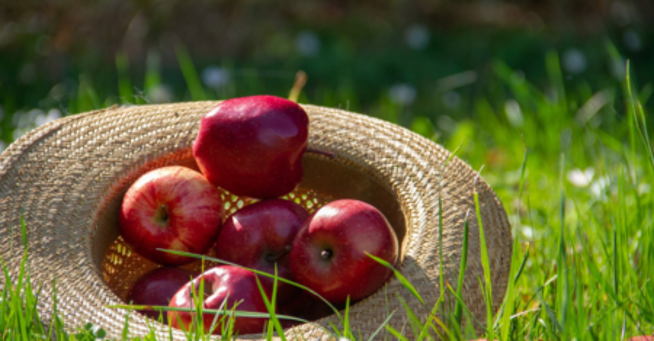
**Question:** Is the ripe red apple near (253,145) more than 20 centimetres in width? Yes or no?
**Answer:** No.

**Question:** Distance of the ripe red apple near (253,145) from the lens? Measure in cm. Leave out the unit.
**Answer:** 63.1

